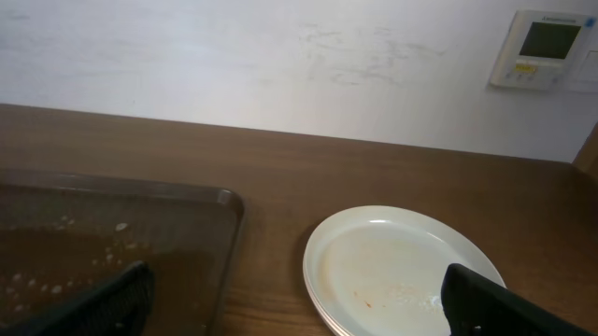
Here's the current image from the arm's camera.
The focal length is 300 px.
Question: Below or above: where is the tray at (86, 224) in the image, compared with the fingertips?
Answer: The tray at (86, 224) appears above the fingertips in the image.

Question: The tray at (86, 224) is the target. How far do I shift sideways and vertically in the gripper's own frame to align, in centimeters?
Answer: The alignment correction needed for the tray at (86, 224) in the gripper's frame is 23.8 cm to the left and 12.9 cm down.

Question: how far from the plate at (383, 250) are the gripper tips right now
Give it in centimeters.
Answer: It's 26.2 cm.

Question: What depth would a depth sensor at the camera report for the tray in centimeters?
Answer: About 33.9 cm.

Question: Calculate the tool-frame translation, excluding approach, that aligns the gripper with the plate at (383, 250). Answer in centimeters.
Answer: Go 9.4 cm to the right and 15.0 cm down.

